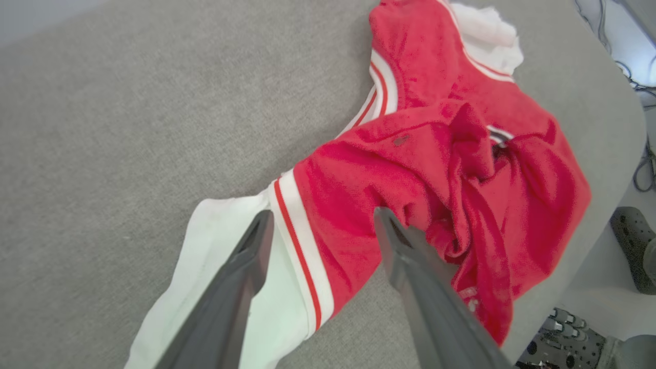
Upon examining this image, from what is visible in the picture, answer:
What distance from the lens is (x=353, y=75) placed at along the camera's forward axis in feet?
0.71

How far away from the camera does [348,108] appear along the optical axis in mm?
208

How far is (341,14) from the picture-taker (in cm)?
23.7

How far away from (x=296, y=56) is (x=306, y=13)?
5.4 centimetres

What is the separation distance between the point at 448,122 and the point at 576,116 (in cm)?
27.1

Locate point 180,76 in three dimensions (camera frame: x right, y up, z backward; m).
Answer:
(-0.113, 0.078, -0.190)

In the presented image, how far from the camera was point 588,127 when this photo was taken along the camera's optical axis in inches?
11.53

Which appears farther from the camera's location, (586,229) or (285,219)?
(586,229)

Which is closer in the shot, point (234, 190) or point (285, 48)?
point (234, 190)

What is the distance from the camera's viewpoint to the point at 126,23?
199 mm

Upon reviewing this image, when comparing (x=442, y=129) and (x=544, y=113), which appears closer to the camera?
(x=442, y=129)

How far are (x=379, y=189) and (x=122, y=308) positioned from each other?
0.553ft

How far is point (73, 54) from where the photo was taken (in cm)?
18.4

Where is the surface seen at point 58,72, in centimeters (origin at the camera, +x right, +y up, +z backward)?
(-20.4, 8.0, -17.7)

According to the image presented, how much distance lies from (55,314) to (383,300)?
0.21 metres

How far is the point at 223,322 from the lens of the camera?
58 millimetres

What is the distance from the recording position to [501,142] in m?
0.18
